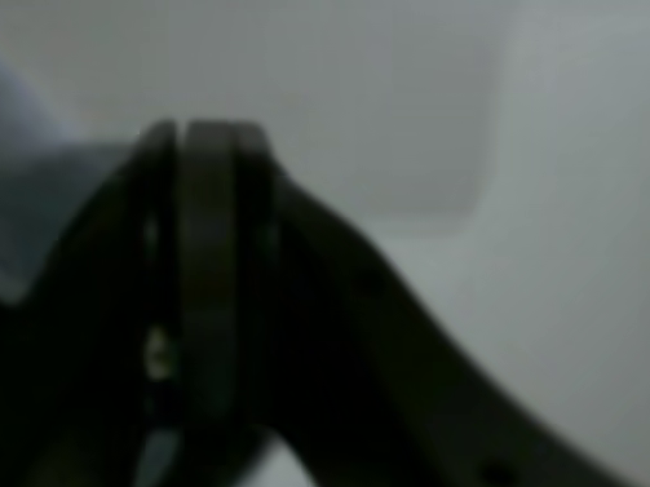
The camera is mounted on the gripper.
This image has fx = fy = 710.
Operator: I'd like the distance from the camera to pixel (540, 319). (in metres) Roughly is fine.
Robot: roughly 0.13 m
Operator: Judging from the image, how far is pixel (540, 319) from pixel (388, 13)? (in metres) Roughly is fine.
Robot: roughly 0.06 m
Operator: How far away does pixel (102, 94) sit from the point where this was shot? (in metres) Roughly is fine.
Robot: roughly 0.11 m
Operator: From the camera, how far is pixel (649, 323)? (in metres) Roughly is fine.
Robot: roughly 0.13 m
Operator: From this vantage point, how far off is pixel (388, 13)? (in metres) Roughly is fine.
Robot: roughly 0.11 m
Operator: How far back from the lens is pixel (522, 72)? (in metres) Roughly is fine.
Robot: roughly 0.12 m
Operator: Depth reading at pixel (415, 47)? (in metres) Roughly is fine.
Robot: roughly 0.12 m
